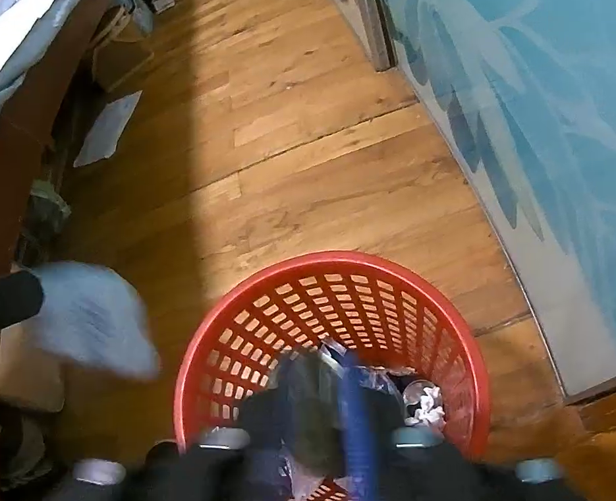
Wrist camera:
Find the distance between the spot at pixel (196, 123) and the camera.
I'd estimate 96 centimetres.
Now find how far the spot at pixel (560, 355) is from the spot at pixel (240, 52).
Estimated: 108 centimetres.
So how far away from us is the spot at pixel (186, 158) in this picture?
Around 91 centimetres.
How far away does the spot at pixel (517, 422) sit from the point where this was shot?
The depth is 46 centimetres.
